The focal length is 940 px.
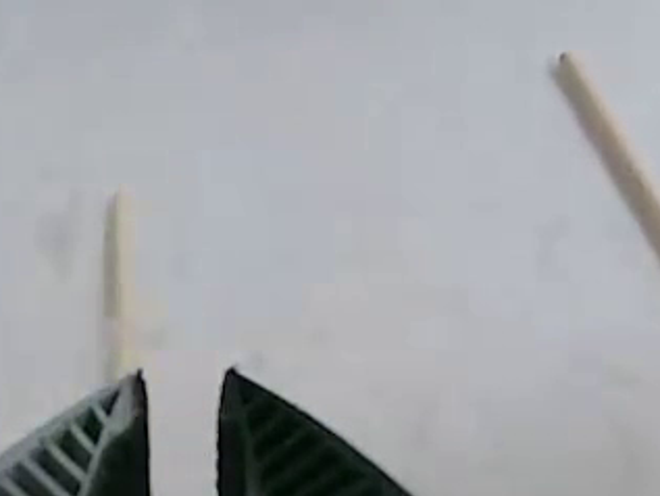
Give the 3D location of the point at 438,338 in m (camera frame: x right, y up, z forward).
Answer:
(0.029, -0.024, 0.264)

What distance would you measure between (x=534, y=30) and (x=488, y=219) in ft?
0.261

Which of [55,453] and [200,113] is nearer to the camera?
[55,453]

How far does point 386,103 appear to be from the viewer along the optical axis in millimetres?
303

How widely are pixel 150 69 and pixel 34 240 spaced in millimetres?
72

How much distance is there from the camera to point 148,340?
25.5 cm

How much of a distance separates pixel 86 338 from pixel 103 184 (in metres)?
0.050

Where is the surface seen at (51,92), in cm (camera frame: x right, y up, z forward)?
(-8.8, 4.9, 29.0)

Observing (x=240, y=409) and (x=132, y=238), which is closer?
(x=240, y=409)

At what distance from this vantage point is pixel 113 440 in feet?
0.383

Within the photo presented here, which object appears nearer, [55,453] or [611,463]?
[55,453]

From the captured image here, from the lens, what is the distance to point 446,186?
0.289m

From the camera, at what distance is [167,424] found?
0.805 ft

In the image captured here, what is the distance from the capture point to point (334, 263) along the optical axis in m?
0.273

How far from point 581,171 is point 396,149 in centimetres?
5.5

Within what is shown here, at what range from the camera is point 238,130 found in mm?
292

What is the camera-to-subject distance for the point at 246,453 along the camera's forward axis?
0.392 ft

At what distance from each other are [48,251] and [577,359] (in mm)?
147

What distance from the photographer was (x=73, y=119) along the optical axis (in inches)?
11.26

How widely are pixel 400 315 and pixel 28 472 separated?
169 mm

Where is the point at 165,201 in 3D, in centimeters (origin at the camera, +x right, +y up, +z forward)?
(-4.8, 1.4, 27.6)
